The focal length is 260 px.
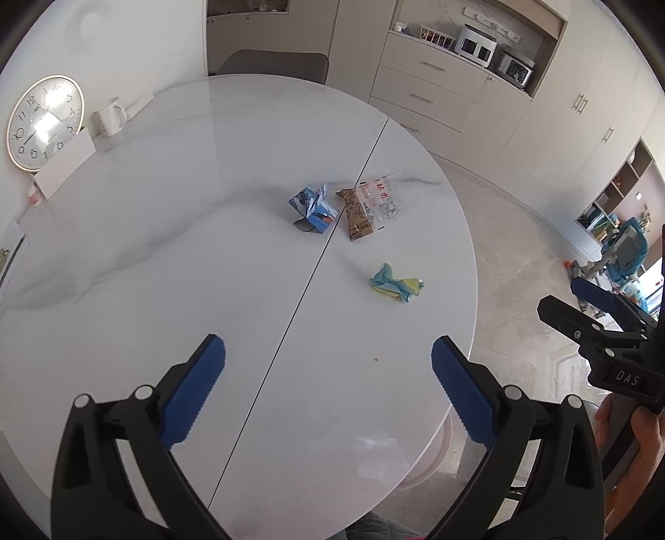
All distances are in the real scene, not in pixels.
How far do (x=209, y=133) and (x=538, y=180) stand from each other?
8.121ft

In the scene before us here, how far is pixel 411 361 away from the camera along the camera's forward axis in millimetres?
284

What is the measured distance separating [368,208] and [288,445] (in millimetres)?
315

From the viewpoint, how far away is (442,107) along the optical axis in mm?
1541

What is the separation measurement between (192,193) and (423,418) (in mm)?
466

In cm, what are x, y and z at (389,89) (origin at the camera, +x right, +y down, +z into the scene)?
(48.0, -141.1, 158.7)

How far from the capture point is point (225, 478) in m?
0.186

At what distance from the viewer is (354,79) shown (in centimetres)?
160.4

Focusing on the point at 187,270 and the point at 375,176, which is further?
the point at 375,176

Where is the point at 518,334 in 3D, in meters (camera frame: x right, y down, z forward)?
(1.144, 0.381, 1.186)

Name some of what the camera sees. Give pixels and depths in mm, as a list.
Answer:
- table [166,249]: 309 mm

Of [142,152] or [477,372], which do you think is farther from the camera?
[142,152]

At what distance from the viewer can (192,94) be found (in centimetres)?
58.3

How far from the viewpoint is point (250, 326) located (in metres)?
0.279

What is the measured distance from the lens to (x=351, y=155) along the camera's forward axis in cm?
47.4

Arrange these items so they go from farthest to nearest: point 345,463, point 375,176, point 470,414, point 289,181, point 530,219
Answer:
point 530,219 > point 375,176 > point 289,181 > point 345,463 > point 470,414

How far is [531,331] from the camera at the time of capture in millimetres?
1212

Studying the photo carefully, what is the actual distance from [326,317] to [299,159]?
0.304m
